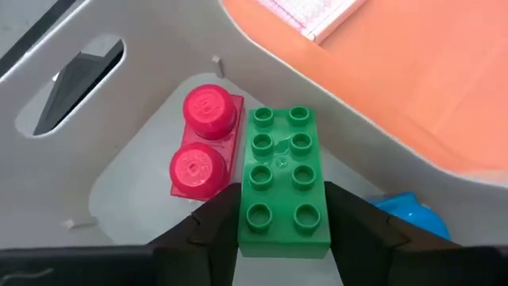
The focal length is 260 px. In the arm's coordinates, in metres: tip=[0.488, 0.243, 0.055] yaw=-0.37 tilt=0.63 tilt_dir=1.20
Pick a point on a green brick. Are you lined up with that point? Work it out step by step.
Green brick: at (282, 222)
Spot straight below the gripper: (279, 190)
Error right in the picture ≈ 0.000 m
Error up in the picture ≈ -0.013 m
Picture right, in the arm's axes = (cos(yaw), sin(yaw)) = (cos(-0.37), sin(-0.37)) = (0.932, -0.362)
Picture up, in the arm's axes = (-sin(yaw), cos(yaw)) = (0.362, 0.932)
Move = error right · picture right + error up · picture up = 0.000 · (0.932, -0.362) + (-0.013) · (0.362, 0.932) = (-0.005, -0.012) m
New position = tip + move = (0.488, 0.243) + (-0.005, -0.012) = (0.483, 0.231) m
Distance to move = √((-0.005)² + (-0.012)²) = 0.013 m
Lined up (within 0.02 m)? 0.013 < 0.02, so yes
